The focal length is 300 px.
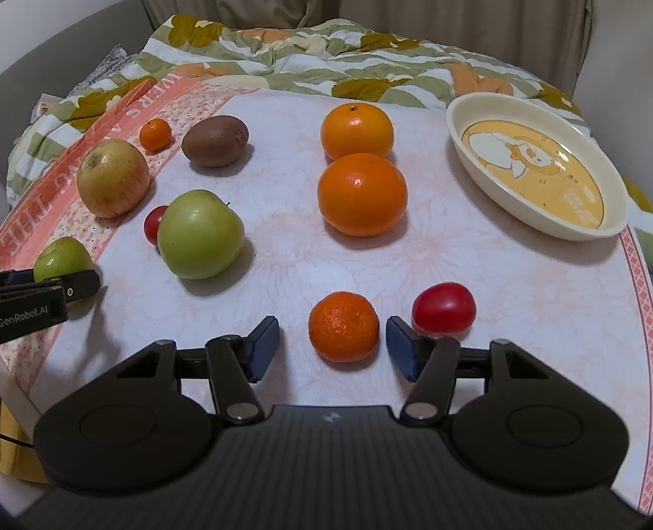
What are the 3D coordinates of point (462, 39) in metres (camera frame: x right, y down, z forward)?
(0.583, -0.934, 1.010)

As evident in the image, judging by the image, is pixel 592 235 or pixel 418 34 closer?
pixel 592 235

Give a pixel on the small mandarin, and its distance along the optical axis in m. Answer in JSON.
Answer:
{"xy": [344, 332], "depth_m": 0.139}

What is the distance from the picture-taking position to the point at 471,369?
8.9cm

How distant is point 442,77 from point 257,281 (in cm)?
74.4

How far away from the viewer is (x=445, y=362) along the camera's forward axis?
0.079m

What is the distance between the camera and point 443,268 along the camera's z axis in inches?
7.34

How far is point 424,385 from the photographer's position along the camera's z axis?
0.068 meters

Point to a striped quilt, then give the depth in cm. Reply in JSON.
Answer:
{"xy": [286, 53], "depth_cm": 80.1}

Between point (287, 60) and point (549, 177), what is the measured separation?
83.3 centimetres

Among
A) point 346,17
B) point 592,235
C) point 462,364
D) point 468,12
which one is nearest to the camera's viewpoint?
point 462,364

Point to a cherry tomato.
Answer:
(153,223)

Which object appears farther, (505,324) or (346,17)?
(346,17)

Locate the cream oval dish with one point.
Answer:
(612, 228)

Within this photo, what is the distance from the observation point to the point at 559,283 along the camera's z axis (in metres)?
0.173

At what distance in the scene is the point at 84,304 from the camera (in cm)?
17.7

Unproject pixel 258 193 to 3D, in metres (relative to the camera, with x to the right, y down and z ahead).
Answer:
(-0.056, -0.045, 0.231)

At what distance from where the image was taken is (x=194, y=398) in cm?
13.4

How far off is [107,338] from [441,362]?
20.5cm

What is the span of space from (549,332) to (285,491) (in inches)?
7.49

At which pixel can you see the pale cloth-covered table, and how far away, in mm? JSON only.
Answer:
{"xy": [469, 261], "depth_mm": 188}

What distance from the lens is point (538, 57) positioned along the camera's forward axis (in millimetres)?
927

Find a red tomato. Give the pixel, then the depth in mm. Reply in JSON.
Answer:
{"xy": [444, 308], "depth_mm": 148}
